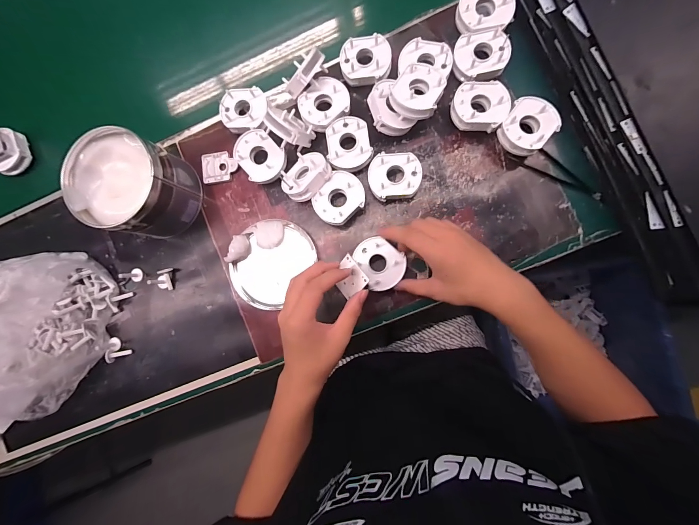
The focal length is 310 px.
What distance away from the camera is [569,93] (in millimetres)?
393

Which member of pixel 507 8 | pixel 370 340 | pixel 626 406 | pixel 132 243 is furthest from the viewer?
pixel 370 340

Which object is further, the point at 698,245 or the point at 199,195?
the point at 199,195

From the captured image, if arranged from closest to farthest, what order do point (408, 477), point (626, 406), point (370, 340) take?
point (408, 477) → point (626, 406) → point (370, 340)

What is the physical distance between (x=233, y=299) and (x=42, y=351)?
10.95 inches

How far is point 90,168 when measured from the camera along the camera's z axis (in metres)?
0.41

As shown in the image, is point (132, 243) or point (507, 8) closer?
point (507, 8)

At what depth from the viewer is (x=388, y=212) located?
1.443ft

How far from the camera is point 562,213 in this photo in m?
0.41

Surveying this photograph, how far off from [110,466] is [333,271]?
4.438 ft

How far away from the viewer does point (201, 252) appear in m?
0.47

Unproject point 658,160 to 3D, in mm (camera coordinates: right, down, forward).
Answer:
(340, -112, 338)

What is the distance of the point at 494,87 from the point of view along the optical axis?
0.40m

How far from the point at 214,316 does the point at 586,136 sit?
1.864 feet

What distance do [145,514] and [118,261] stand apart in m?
1.41

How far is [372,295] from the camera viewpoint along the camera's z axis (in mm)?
425

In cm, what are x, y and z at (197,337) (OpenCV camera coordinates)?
(-23.1, 11.3, 46.5)

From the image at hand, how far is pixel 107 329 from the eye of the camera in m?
0.48

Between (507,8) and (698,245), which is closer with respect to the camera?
(698,245)

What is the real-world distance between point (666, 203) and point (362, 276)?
348mm

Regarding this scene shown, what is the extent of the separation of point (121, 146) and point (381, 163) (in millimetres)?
346

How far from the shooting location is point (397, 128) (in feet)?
1.35

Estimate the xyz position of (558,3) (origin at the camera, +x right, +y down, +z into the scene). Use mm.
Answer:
(253, -313, 373)
